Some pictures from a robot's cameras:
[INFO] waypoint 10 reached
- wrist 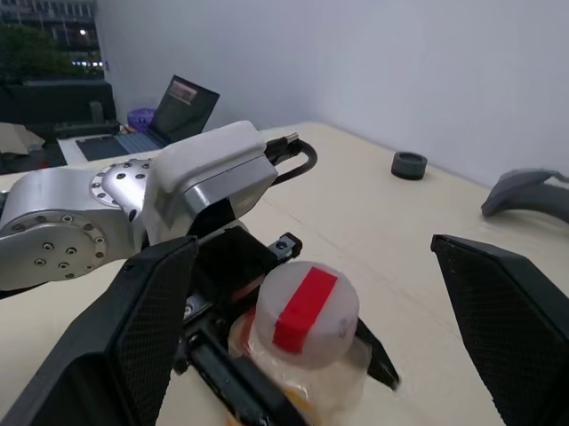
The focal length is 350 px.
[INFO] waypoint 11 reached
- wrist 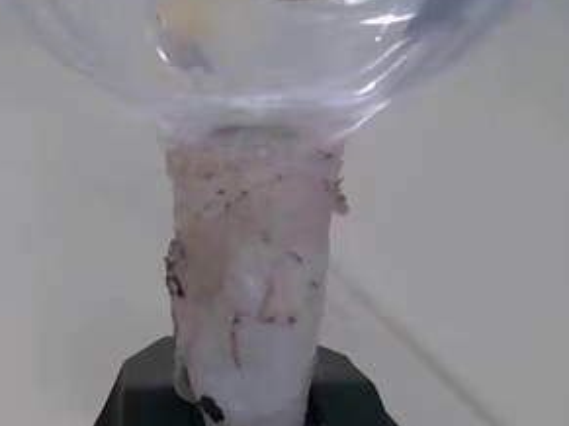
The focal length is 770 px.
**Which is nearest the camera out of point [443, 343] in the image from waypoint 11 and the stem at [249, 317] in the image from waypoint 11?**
the stem at [249, 317] in the image from waypoint 11

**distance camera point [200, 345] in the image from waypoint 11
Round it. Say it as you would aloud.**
seven centimetres

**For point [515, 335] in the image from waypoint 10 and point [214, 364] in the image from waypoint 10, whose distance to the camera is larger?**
point [214, 364] in the image from waypoint 10

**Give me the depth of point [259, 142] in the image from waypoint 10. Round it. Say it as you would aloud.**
thirteen centimetres

